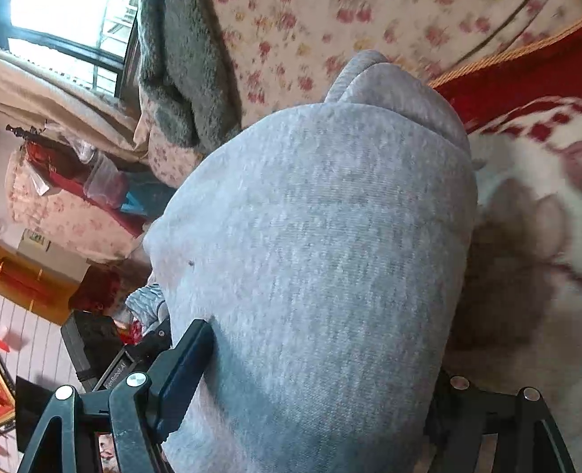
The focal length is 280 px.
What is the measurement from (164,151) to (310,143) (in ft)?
2.956

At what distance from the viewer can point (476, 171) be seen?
0.193 metres

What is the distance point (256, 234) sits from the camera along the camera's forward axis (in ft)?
0.329

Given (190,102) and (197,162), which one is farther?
(197,162)

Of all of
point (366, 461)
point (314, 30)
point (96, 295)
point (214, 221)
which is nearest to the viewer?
point (366, 461)

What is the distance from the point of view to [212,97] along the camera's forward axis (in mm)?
497

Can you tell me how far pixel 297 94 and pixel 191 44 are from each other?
0.256 metres

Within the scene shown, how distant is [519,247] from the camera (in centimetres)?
13.4

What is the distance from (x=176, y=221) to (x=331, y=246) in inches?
4.70

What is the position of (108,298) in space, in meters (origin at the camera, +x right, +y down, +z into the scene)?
(-1.079, 0.347, 1.328)

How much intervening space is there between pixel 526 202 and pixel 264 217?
0.607 ft

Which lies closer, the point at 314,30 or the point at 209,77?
the point at 314,30

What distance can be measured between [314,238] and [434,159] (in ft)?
0.178

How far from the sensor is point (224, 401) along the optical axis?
86 millimetres

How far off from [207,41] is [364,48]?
0.982 ft

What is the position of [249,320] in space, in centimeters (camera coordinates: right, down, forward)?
(-1.4, 2.9, 9.0)

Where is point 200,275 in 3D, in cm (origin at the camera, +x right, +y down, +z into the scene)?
(-4.2, 1.8, 12.3)

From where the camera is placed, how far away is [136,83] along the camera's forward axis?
947 millimetres

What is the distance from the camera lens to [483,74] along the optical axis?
0.730ft

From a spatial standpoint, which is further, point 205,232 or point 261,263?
point 205,232

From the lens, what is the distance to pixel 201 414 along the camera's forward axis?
0.094m

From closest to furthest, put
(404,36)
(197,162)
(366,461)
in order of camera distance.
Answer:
(366,461)
(404,36)
(197,162)

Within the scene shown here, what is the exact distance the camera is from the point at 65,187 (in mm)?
988
